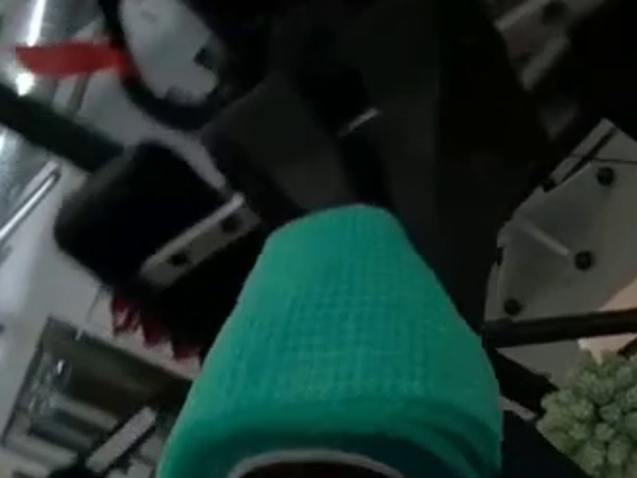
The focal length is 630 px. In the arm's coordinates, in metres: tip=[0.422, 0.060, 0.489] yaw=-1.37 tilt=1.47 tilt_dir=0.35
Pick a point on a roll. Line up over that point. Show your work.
Roll: at (333, 381)
Where the gripper would land: (438, 433)
Error right in the picture ≈ 0.009 m (as if seen from straight overhead; perspective puts the point's pixel left of the landing spot)
Error up in the picture ≈ -0.015 m (as if seen from straight overhead; perspective puts the point's pixel above the landing spot)
Picture right, in the arm's axes = (cos(yaw), sin(yaw)) = (cos(-1.37), sin(-1.37)) = (0.199, -0.980)
Picture up, in the arm's axes = (-sin(yaw), cos(yaw)) = (0.980, 0.199)
Move = error right × picture right + error up × picture up = 0.009 × (0.199, -0.980) + (-0.015) × (0.980, 0.199) = (-0.013, -0.012) m
Goal = tip + move = (0.422, 0.060) + (-0.013, -0.012) = (0.409, 0.048) m
Length of the move = √((-0.013)² + (-0.012)²) = 0.018 m
Lined up already (within 0.02 m)? 0.018 < 0.02, so yes
